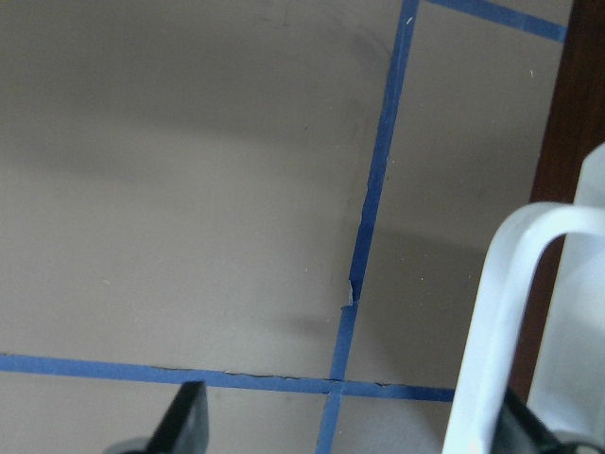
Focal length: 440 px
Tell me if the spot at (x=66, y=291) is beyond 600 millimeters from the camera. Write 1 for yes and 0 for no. 0
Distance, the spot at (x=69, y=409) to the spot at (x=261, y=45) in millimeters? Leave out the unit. 232
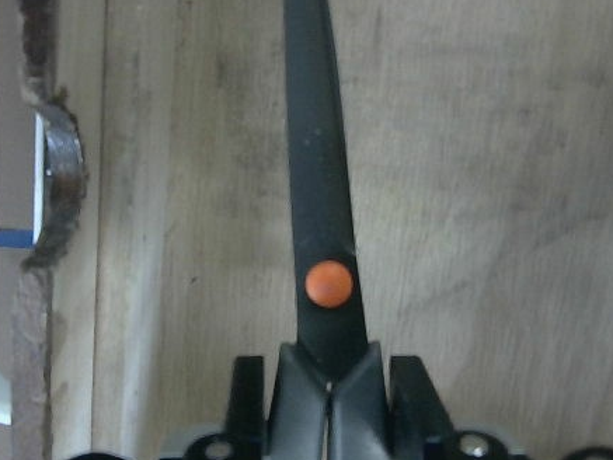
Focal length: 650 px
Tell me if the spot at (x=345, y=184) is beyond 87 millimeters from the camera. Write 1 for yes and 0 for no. 1
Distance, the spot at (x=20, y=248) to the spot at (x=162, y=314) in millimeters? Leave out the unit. 155
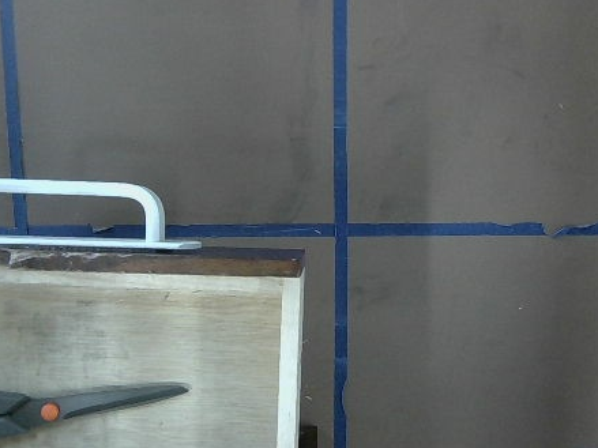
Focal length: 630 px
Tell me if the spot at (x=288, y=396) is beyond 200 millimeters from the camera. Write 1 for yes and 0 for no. 1
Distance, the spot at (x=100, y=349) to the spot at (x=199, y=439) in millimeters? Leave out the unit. 77
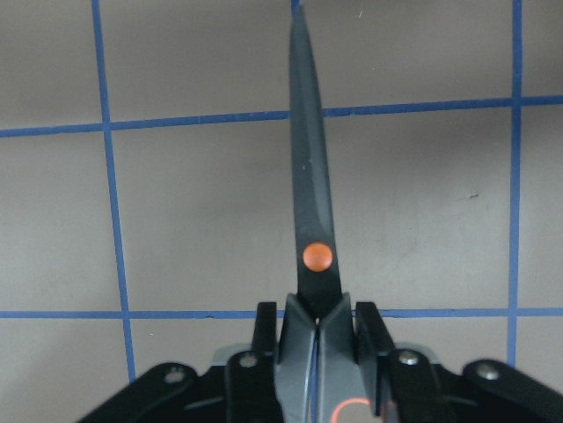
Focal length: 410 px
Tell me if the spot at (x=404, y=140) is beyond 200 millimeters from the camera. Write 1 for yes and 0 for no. 1
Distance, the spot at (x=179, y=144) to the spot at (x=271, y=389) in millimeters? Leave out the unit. 435
